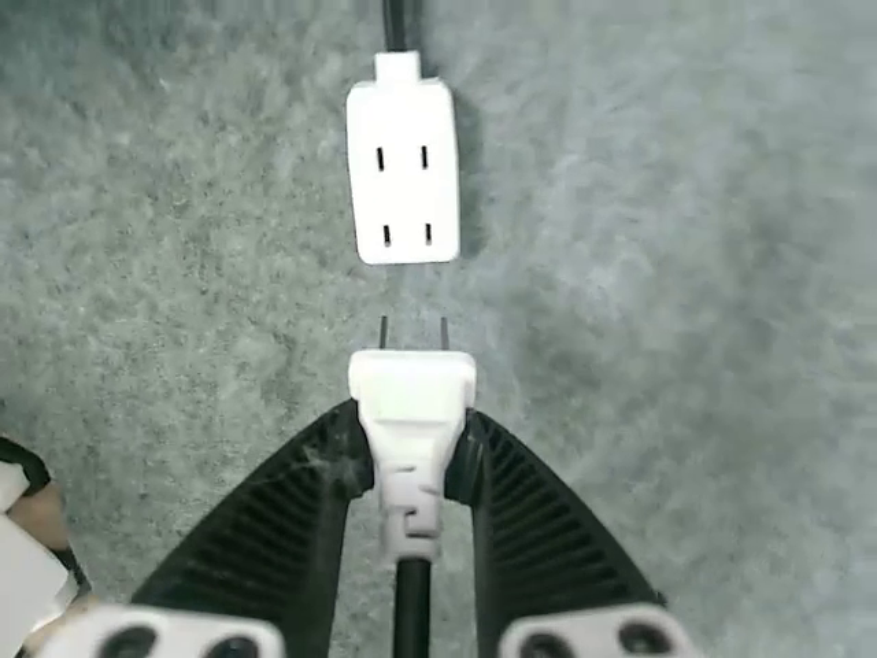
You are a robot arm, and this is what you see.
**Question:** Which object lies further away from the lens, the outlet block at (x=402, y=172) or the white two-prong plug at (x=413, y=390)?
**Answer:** The outlet block

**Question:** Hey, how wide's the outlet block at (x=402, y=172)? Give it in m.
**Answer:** Around 0.030 m

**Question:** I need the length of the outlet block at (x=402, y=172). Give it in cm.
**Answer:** Around 5.7 cm

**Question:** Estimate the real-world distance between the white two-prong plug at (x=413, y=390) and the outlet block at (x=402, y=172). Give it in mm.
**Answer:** Around 79 mm

